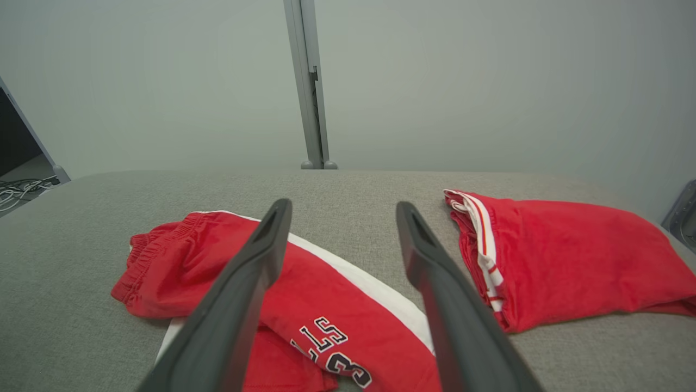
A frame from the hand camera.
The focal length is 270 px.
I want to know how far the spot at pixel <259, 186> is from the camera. It's 441 mm away.
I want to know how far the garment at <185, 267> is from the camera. It's 242 mm away.
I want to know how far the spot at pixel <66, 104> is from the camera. It's 821 mm away.
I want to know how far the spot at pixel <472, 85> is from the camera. It's 611 mm away.
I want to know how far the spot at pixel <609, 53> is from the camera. It's 526 mm away.
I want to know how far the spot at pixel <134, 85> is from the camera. It's 746 mm away.
